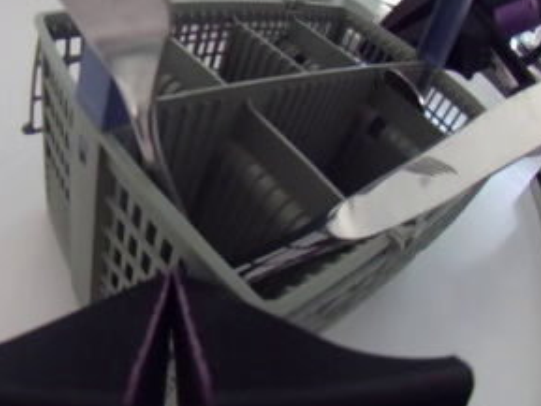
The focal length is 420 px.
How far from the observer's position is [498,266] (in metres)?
0.340

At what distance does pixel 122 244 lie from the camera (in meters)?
0.123

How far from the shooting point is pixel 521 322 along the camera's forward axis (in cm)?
30.3

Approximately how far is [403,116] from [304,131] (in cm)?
7.4

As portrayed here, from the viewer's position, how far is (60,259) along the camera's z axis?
20.3 centimetres

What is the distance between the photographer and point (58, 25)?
0.516 ft

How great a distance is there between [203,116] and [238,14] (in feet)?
0.325

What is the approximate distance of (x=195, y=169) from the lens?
0.573ft

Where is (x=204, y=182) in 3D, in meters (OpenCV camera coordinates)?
(-0.028, -0.009, 0.183)

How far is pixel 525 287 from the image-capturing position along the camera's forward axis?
0.337 m

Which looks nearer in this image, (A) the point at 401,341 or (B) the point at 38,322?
(B) the point at 38,322

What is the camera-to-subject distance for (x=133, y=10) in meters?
0.085

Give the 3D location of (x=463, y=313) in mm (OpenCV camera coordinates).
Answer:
(146, 80, 285)

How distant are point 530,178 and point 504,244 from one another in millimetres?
204

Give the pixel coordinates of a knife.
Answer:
(487, 141)

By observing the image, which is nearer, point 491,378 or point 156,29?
point 156,29

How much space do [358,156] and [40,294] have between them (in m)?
0.192

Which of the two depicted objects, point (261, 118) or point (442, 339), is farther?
point (442, 339)
